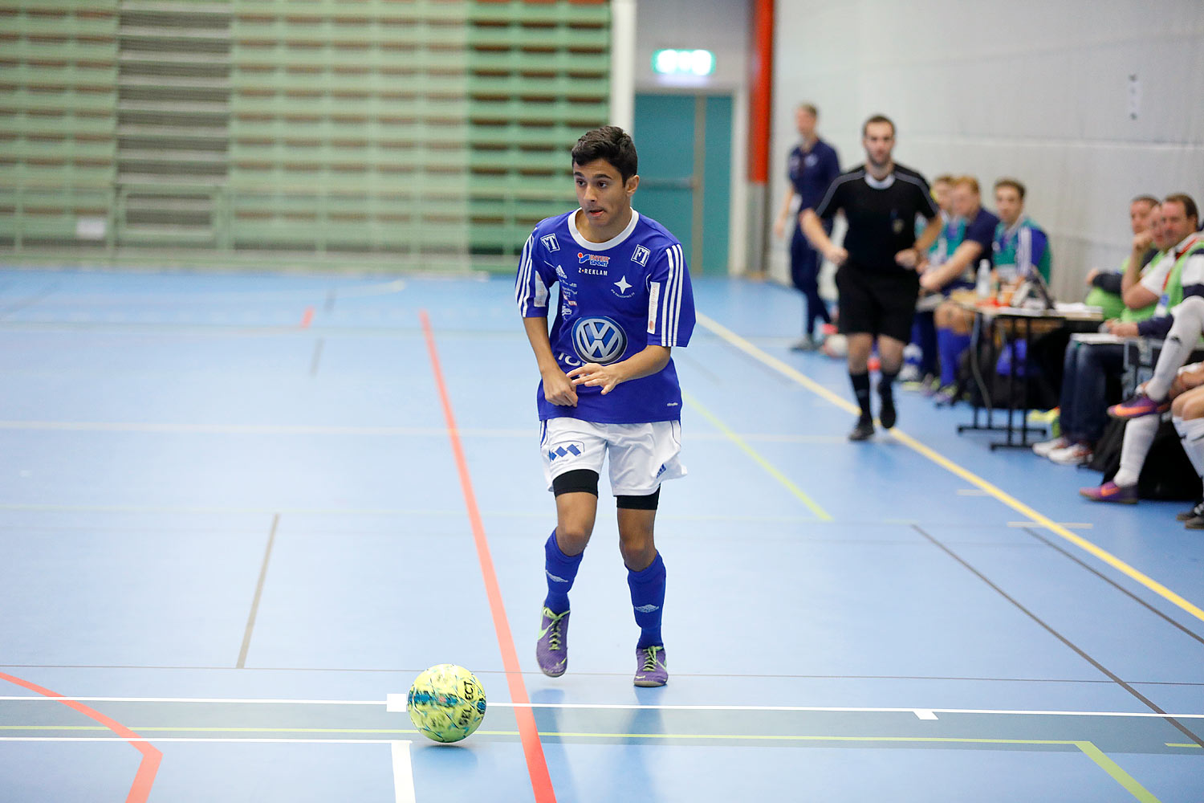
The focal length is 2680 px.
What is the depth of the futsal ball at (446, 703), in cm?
818.0
